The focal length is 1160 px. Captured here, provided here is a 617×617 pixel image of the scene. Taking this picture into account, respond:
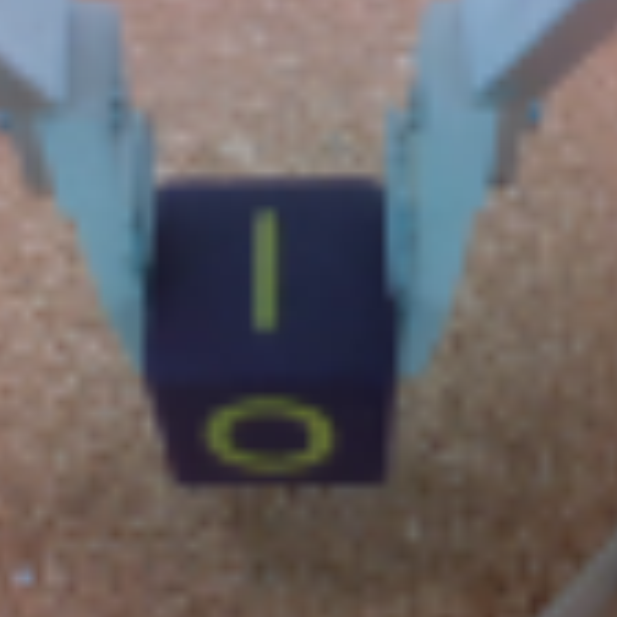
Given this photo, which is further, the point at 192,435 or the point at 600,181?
the point at 600,181

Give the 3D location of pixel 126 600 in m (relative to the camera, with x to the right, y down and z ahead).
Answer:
(-0.035, 0.056, 0.224)

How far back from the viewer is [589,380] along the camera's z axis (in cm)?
24.1

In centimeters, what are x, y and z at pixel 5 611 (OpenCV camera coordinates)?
(-5.8, 5.9, 22.5)

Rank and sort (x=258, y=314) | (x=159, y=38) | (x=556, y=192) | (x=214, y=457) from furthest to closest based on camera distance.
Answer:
1. (x=159, y=38)
2. (x=556, y=192)
3. (x=214, y=457)
4. (x=258, y=314)

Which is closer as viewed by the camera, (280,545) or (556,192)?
(280,545)

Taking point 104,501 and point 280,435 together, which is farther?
point 104,501

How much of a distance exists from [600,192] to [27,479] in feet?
0.465

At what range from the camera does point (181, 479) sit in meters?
0.221

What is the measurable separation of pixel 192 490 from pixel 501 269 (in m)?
0.083

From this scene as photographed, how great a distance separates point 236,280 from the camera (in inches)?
7.35

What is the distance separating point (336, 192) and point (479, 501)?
7.4 centimetres

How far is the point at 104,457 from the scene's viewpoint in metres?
0.241

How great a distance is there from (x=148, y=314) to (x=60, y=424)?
7.1 cm

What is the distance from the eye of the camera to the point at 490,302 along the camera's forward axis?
0.253m

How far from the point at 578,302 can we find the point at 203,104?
0.107m

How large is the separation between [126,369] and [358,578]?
6.9 cm

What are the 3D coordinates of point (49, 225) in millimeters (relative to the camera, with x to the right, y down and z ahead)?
(-62, -20, 276)

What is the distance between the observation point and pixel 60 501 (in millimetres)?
237

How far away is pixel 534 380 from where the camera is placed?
0.795 ft

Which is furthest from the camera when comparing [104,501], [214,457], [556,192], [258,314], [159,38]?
[159,38]

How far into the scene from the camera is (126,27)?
1.018ft

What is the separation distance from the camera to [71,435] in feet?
0.803
